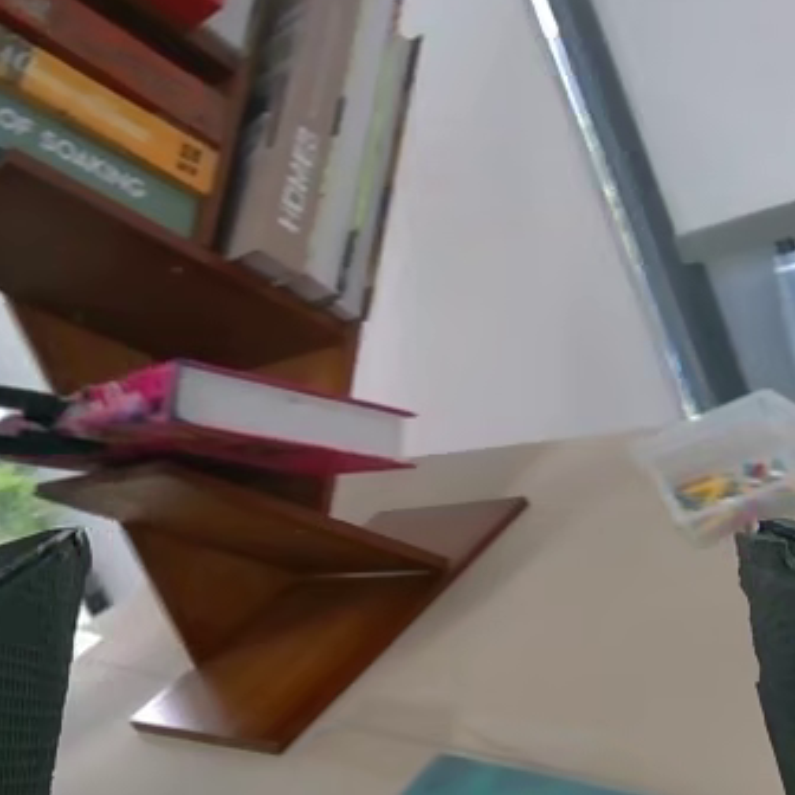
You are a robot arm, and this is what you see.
How long would the pink book be if I held it up to a ruler?
a. 0.19m
b. 0.28m
Answer: a
Distance of the pink cover from the lens?
a. 0.26m
b. 0.48m
Answer: b
